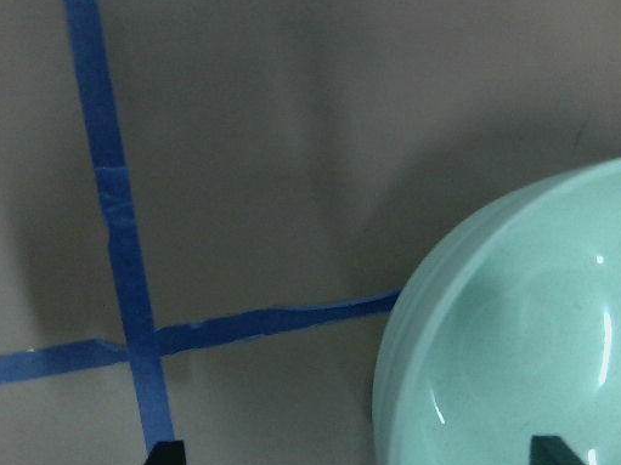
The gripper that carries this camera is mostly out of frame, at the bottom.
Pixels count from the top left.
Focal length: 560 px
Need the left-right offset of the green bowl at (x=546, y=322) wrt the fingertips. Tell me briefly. It comes to 7.5 cm to the right.
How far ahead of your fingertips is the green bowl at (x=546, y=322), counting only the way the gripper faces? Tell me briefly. The green bowl at (x=546, y=322): 5.5 cm.
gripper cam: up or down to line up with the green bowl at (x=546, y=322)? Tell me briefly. Direction: up.
